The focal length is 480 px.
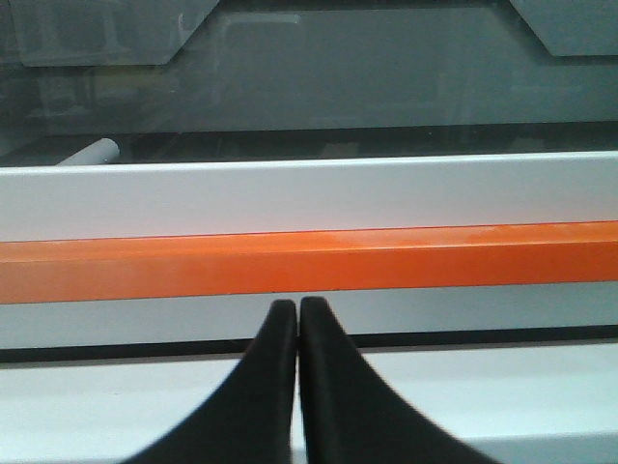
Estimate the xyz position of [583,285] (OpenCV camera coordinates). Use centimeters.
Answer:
(15.2, 4.0, 25.5)

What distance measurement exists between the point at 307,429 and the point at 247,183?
0.16m

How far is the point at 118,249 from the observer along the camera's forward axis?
0.23m

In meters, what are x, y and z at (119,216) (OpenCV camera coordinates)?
(-0.086, 0.003, 0.231)

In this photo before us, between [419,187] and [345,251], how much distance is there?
50mm

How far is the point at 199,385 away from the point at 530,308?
18.1cm

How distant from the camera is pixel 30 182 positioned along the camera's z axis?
8.74 inches

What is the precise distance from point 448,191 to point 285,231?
0.08 meters

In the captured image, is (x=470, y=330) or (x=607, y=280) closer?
(x=607, y=280)

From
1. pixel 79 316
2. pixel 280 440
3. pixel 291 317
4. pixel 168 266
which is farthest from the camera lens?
pixel 79 316

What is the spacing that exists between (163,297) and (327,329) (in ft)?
0.48

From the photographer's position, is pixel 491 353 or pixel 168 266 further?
pixel 491 353

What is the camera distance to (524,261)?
23.0 centimetres

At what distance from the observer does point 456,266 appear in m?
0.23

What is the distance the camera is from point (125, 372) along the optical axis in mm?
258

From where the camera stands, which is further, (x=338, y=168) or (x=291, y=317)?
(x=338, y=168)

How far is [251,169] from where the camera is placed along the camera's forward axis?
8.87 inches

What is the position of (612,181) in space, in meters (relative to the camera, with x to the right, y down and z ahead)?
(0.158, -0.014, 0.240)

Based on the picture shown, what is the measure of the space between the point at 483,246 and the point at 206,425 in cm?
18.8

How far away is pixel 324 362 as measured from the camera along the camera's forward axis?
0.08m

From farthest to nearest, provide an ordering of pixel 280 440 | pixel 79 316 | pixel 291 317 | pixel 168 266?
pixel 79 316
pixel 168 266
pixel 291 317
pixel 280 440

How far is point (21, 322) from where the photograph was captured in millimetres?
247

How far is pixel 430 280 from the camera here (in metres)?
0.23
